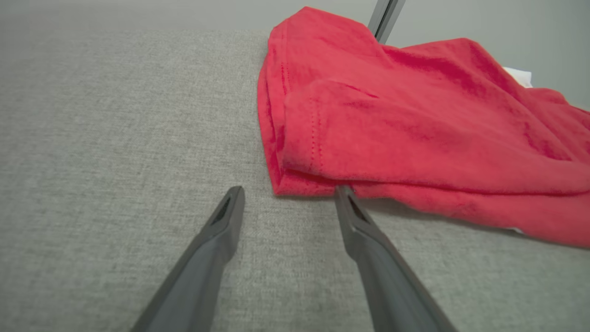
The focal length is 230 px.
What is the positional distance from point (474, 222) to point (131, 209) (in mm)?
175

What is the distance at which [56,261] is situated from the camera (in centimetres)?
7.8

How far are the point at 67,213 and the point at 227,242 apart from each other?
0.073 meters

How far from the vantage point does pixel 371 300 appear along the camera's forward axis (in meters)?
0.068

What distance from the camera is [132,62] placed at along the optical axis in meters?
0.165

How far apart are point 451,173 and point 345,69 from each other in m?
0.117

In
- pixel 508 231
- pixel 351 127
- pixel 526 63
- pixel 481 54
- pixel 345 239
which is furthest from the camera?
pixel 526 63

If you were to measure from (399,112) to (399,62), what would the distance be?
16.4 centimetres

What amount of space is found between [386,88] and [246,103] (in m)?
0.116

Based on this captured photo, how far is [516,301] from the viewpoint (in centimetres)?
10.8

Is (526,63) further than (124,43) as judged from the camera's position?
Yes

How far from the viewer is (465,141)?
0.125 meters

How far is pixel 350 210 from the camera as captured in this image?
0.089 m

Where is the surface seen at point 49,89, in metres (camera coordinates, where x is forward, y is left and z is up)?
(0.132, 0.157, 0.054)

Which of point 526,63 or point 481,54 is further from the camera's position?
point 526,63

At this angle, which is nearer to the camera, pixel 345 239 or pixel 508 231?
pixel 345 239

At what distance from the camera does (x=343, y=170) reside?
0.103 meters

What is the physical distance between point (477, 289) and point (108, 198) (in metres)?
0.178

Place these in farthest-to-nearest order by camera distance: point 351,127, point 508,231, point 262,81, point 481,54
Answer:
point 481,54 > point 262,81 > point 508,231 > point 351,127

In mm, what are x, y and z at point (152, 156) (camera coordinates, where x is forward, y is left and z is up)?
(113, 74, 9)

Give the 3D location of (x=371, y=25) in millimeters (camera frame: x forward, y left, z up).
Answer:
(593, -199, 401)

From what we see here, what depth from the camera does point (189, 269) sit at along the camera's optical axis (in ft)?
0.205

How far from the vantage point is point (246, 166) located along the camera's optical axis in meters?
0.121
